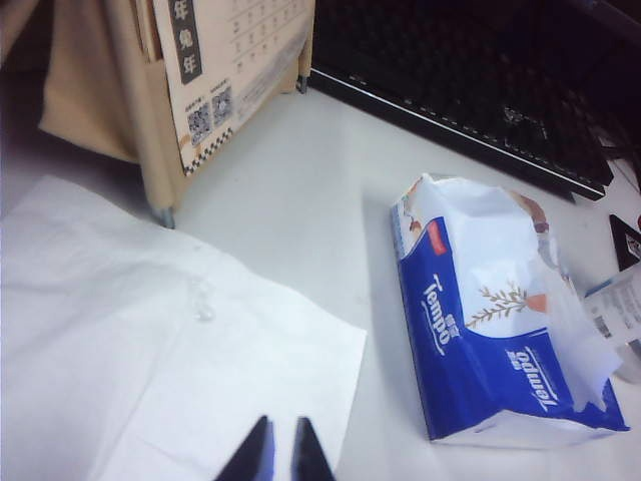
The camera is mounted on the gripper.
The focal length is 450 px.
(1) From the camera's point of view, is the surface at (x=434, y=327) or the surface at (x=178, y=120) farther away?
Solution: The surface at (x=434, y=327).
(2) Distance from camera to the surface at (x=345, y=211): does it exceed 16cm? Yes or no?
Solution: Yes.
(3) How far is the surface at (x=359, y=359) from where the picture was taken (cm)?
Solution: 25.7cm.
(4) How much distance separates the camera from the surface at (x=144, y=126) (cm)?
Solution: 20.1cm.
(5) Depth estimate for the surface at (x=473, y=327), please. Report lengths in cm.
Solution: 24.2cm.
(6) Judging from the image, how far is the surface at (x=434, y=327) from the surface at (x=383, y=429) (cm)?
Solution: 6.2cm.
